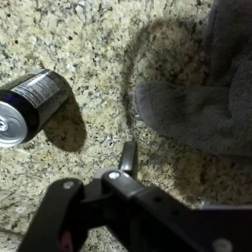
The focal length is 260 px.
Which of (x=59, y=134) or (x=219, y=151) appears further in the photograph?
(x=59, y=134)

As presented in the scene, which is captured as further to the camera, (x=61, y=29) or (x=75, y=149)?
(x=75, y=149)

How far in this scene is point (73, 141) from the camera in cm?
43.0

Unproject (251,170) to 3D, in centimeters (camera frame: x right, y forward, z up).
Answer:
(17.4, 33.8, -6.1)

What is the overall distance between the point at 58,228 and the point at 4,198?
17.39 inches

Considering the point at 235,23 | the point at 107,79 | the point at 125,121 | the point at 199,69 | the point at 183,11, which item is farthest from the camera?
the point at 125,121

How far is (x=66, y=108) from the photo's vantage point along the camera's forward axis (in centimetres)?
40.5

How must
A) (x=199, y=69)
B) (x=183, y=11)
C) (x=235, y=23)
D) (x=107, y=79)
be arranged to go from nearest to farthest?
(x=235, y=23) → (x=183, y=11) → (x=199, y=69) → (x=107, y=79)

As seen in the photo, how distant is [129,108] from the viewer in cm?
39.0

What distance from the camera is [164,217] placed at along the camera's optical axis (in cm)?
8.1

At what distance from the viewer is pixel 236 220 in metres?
0.09

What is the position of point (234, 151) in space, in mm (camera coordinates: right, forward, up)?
(128, 290, -30)

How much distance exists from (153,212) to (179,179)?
36.4 centimetres

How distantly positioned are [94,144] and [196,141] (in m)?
0.19

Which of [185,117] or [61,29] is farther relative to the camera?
[61,29]

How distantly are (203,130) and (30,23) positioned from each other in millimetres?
264

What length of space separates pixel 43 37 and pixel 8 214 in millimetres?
291

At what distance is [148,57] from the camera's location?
0.35m

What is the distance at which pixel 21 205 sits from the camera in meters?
0.48

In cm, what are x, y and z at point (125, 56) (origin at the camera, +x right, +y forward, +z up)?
(-0.1, 35.7, 9.5)

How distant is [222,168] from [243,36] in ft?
0.72

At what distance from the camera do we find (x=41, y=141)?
1.436ft

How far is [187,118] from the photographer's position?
0.31 metres
